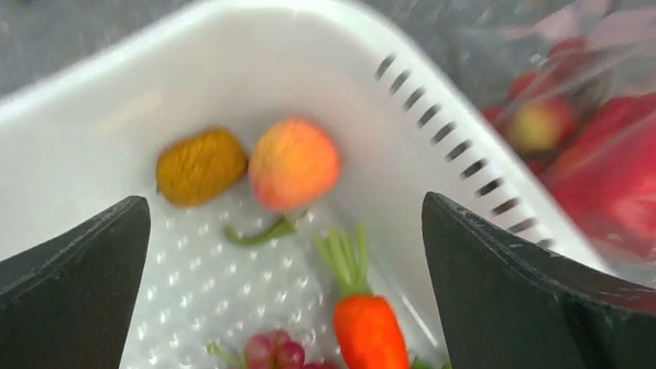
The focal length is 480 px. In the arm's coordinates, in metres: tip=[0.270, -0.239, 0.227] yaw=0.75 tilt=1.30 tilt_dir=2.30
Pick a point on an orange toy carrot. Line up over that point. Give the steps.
Orange toy carrot: at (369, 333)
Where the gripper would land: (263, 291)
Error right in the image ≈ 0.064 m
Error up in the image ≈ -0.031 m
Image right, in the arm's axes = (cos(yaw), sin(yaw)) = (cos(0.75), sin(0.75)) = (0.732, 0.682)
Image up, in the arm's axes = (-sin(yaw), cos(yaw)) = (-0.682, 0.732)
Move = error right · image right + error up · image up = 0.064 · (0.732, 0.682) + (-0.031) · (-0.682, 0.732) = (0.068, 0.021) m
New position = tip + move = (0.270, -0.239) + (0.068, 0.021) = (0.338, -0.218) m
Distance to move = √(0.068² + 0.021²) = 0.071 m
Lined up already (within 0.02 m)? 0.071 ≥ 0.02, so no
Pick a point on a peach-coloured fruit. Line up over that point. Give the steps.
Peach-coloured fruit: at (294, 170)
Where the gripper would land: (263, 291)
Error right in the image ≈ 0.017 m
Error up in the image ≈ 0.068 m
Image right, in the arm's axes = (cos(yaw), sin(yaw)) = (cos(0.75), sin(0.75)) = (0.732, 0.682)
Image up, in the arm's axes = (-sin(yaw), cos(yaw)) = (-0.682, 0.732)
Move = error right · image right + error up · image up = 0.017 · (0.732, 0.682) + 0.068 · (-0.682, 0.732) = (-0.034, 0.061) m
New position = tip + move = (0.270, -0.239) + (-0.034, 0.061) = (0.236, -0.178) m
Distance to move = √((-0.034)² + 0.061²) = 0.070 m
Lined up already (within 0.02 m)? 0.070 ≥ 0.02, so no
